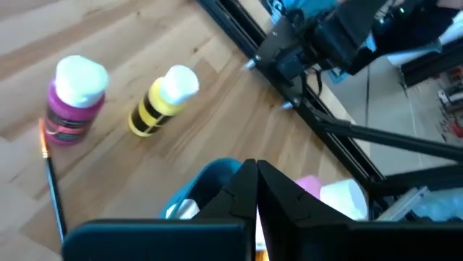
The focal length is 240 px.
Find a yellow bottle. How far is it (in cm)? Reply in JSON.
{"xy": [174, 87], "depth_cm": 18.8}
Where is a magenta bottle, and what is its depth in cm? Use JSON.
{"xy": [77, 86], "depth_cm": 14.1}
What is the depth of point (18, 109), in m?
0.20
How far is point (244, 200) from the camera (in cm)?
6.7
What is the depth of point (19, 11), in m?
0.22
